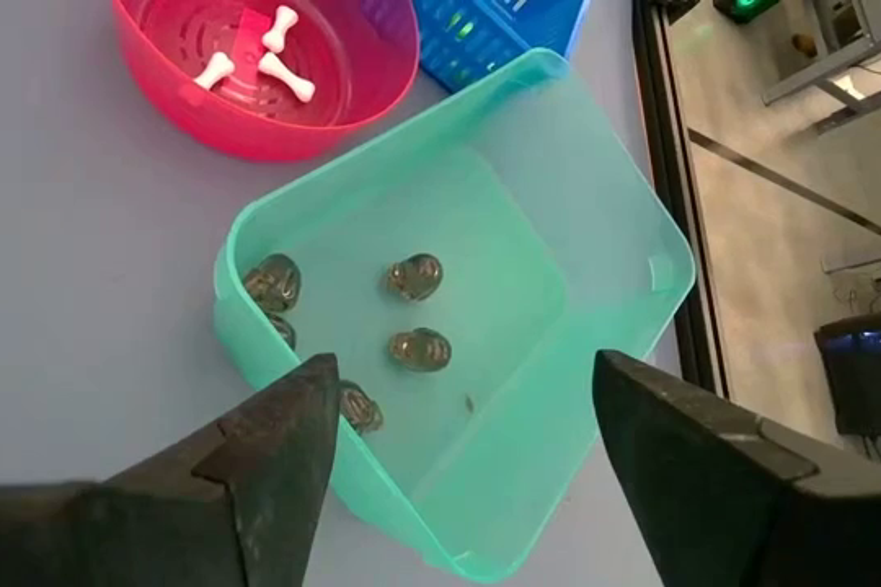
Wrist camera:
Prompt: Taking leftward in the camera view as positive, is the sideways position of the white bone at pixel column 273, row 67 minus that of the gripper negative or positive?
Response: positive

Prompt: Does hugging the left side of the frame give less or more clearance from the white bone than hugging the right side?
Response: less

